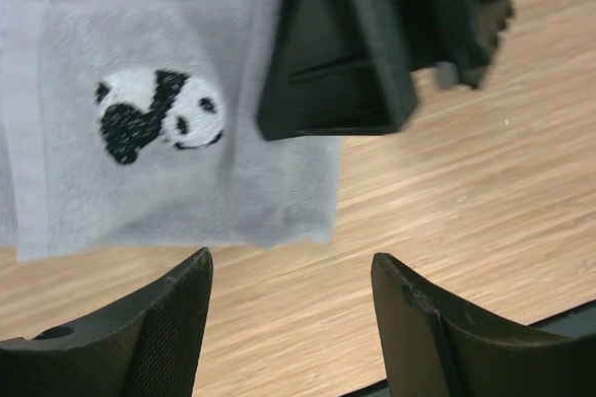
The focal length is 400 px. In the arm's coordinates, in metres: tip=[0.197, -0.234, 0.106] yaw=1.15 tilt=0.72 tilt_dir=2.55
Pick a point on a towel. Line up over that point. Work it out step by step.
Towel: pixel (137, 147)
Spot straight below the gripper: (276, 223)
Error right in the picture ≈ -0.071 m
Error up in the picture ≈ 0.042 m
Picture right, in the arm's axes = (cos(yaw), sin(yaw)) = (cos(1.15), sin(1.15)) = (0.408, 0.913)
Picture up, in the arm's axes = (-sin(yaw), cos(yaw)) = (-0.913, 0.408)
Move = error right · picture right + error up · picture up = -0.071 · (0.408, 0.913) + 0.042 · (-0.913, 0.408) = (-0.067, -0.048) m
New position = tip + move = (0.197, -0.234) + (-0.067, -0.048) = (0.130, -0.282) m
Distance to move = √((-0.067)² + (-0.048)²) = 0.082 m
Lined up before moving (within 0.02 m)? 0.082 ≥ 0.02, so no
